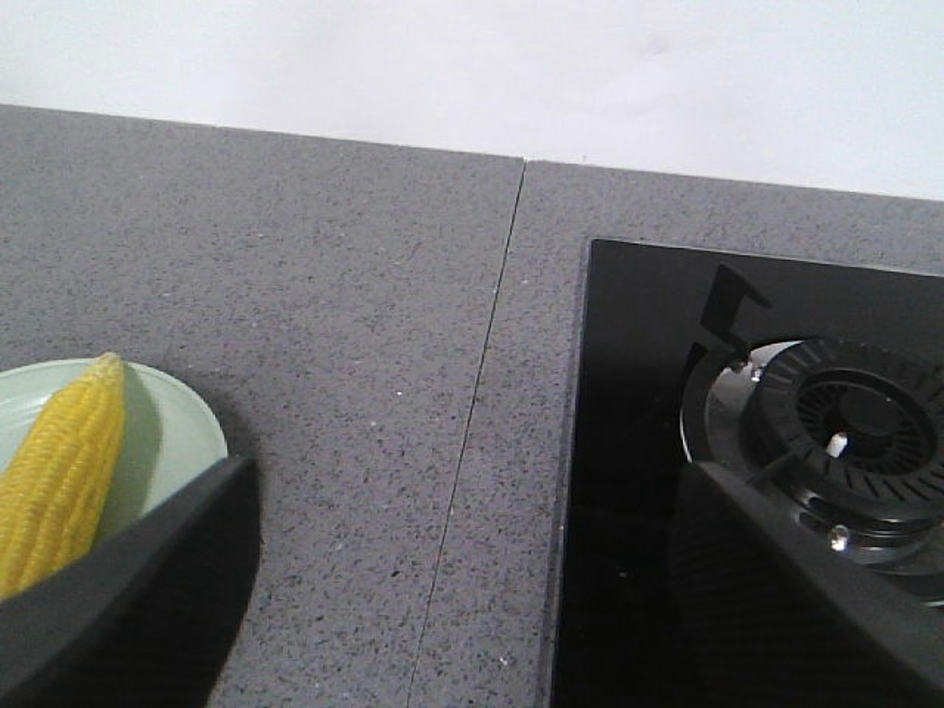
**Question:** how far in front of the tool tip is the corn located at <56, 478>, along the approach
No need to be exact. Spell it out.
**Answer:** Nineteen centimetres.

**Question:** distance gripper fingertips→the green plate located at <174, 438>? No need to be exact. Spell it out.
**Answer:** Thirty-two centimetres.

**Question:** I need to center on the stove located at <755, 546>. Shift left or right?
**Answer:** Right.

**Question:** Tell me if the corn located at <56, 478> is further right than the fingers. Answer yes or no.
**Answer:** No.

